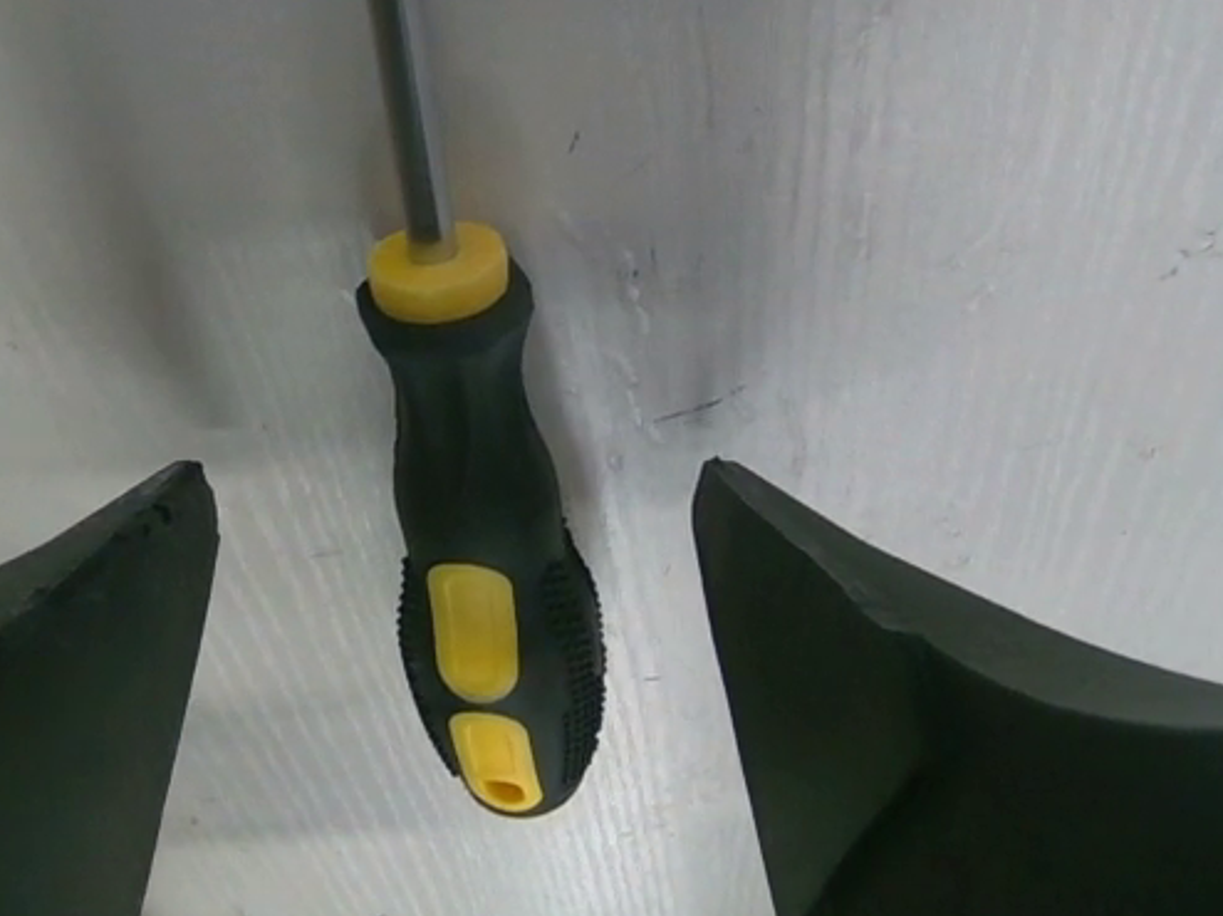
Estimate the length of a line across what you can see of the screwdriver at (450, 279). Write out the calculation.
Real size ~ 2.0 cm
Edge pixels: (359, 290), (521, 271)
Size in pixels = sqrt((521 - 359)**2 + (290 - 271)**2) = 163 px
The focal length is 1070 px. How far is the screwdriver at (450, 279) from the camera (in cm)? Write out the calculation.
Distance = focal length * real size / size in pixels = 1070 * 2.0 / 163 = 13.1 cm
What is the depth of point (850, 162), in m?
0.126
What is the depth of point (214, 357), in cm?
14.9
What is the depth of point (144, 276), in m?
0.140
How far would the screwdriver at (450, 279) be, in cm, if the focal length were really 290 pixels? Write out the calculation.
Distance = focal length * real size / size in pixels = 290 * 2.0 / 163 = 3.6 cm
